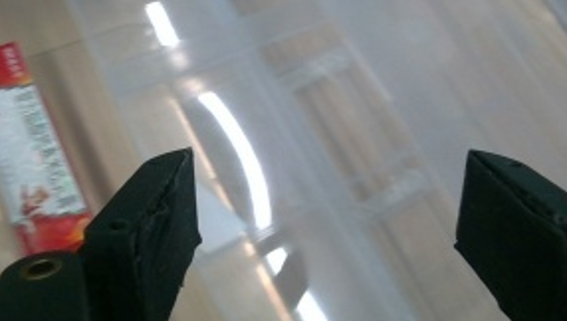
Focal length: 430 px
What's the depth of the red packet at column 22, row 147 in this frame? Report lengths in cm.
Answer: I'd estimate 25.9 cm.
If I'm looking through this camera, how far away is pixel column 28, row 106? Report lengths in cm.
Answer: About 26.7 cm from the camera.
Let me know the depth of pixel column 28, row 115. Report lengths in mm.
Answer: 265 mm from the camera.
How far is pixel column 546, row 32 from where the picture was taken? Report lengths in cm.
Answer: Maybe 40.3 cm.
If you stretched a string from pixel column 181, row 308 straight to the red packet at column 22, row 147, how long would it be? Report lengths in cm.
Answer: 13.7 cm or so.
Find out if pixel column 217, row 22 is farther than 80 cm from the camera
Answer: no
